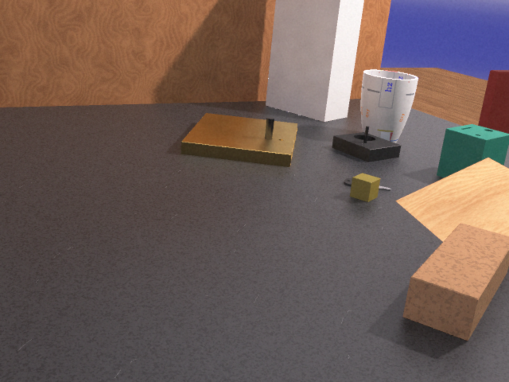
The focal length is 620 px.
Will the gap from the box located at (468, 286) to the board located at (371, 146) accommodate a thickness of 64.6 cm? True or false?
False
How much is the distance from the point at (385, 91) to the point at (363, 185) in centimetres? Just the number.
27.0
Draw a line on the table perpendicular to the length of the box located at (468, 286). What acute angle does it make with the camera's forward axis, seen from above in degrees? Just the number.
58
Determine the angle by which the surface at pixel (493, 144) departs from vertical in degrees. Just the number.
0
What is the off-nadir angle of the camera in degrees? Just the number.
70
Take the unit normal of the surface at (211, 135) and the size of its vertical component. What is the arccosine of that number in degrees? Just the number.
0
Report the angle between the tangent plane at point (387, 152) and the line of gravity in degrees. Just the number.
0
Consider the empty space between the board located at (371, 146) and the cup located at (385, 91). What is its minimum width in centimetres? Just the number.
1.7
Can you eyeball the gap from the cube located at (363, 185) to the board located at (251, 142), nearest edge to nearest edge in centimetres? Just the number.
11.0
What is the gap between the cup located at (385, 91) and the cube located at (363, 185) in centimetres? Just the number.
23.7
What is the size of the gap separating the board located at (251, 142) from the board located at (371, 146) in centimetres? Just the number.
5.6
